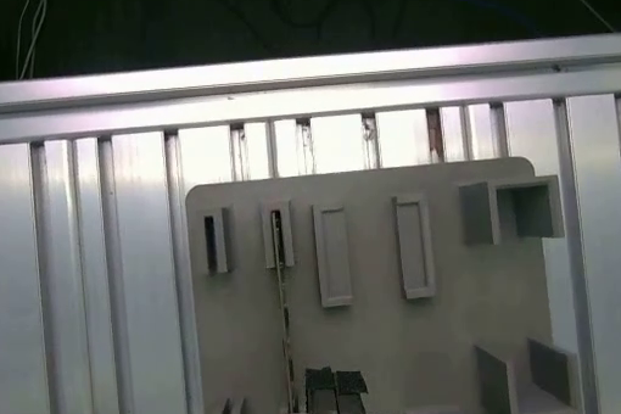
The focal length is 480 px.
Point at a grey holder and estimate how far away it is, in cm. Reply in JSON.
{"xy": [530, 385], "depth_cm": 27.5}
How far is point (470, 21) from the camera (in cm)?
114.0
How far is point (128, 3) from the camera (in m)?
1.10
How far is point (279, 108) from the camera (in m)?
0.29
